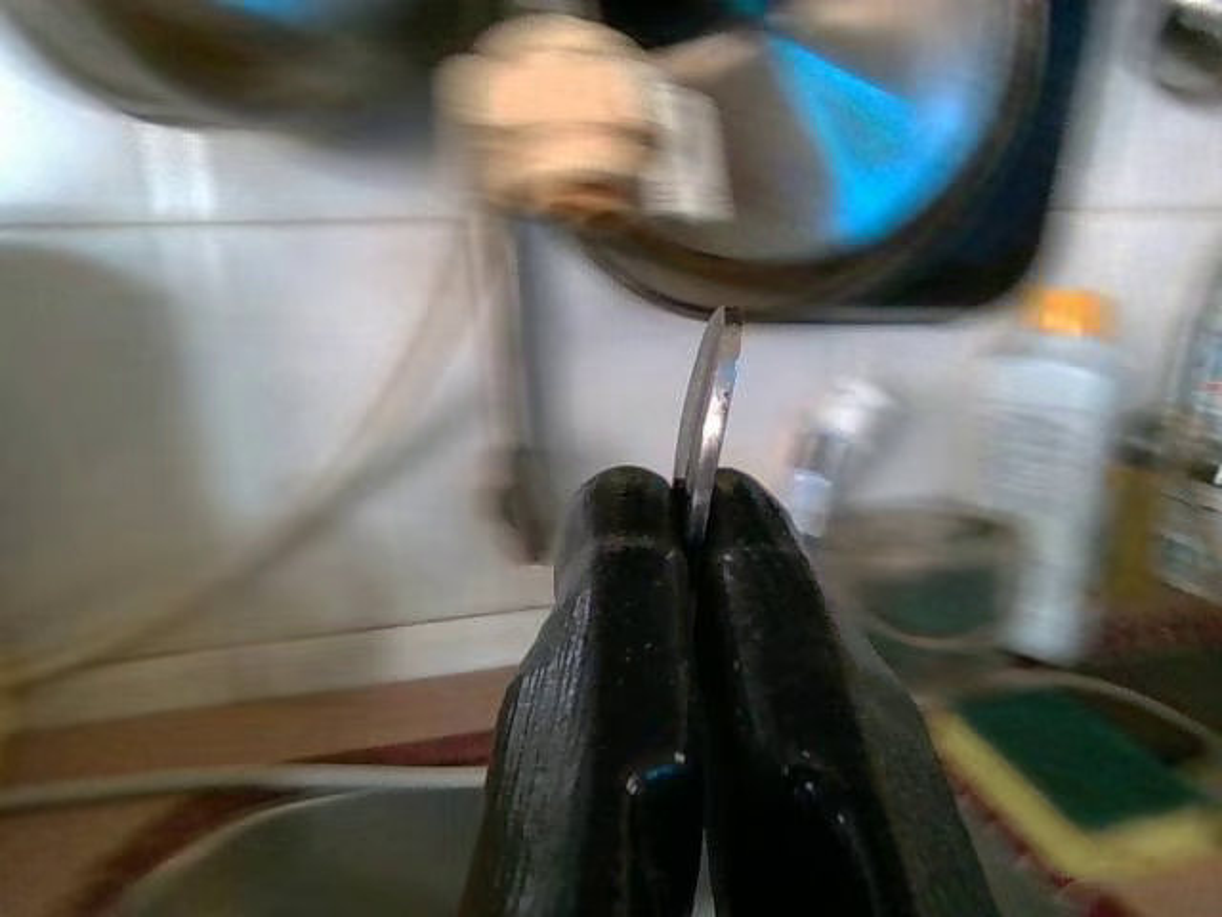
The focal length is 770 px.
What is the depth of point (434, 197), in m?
0.409
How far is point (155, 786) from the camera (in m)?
0.371
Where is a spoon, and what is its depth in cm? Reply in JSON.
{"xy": [707, 411], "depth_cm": 8.4}
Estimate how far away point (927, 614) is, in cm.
41.8
